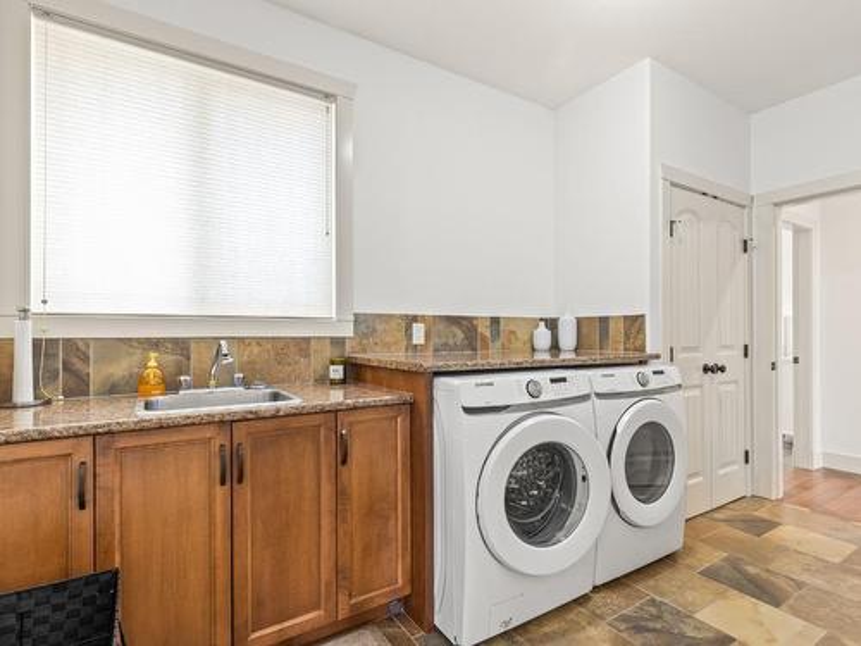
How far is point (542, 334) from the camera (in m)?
2.990
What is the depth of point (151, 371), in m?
1.861
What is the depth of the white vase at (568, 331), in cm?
302.1
